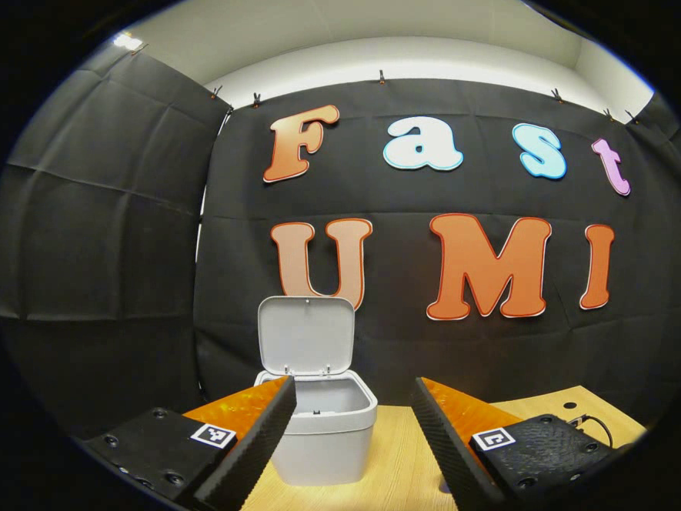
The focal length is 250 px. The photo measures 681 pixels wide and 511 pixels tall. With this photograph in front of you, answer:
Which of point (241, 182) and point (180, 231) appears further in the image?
point (241, 182)

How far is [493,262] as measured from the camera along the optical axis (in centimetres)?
58.3

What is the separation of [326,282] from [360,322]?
170 mm

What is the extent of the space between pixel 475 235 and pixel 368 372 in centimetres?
56.7

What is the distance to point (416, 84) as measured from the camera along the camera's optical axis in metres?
0.709

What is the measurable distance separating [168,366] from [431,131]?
1.255 meters

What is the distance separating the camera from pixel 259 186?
0.860 metres

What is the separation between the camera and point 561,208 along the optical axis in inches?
20.74

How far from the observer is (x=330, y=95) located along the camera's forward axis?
31.92 inches

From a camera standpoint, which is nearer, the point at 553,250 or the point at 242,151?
the point at 553,250

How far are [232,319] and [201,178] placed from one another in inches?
25.62

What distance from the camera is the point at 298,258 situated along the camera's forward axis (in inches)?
30.14

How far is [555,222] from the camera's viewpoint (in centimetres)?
53.6

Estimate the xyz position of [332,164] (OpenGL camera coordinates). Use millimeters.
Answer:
(-29, 347, -775)

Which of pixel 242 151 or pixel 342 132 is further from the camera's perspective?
pixel 242 151

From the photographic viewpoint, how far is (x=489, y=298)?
1.921 ft

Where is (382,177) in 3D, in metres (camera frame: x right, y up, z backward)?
(0.124, 0.272, -0.712)

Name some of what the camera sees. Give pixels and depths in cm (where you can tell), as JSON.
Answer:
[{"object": "table", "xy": [399, 489]}, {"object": "thin cable", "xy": [608, 432]}, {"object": "bin", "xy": [323, 428], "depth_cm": 30.5}]
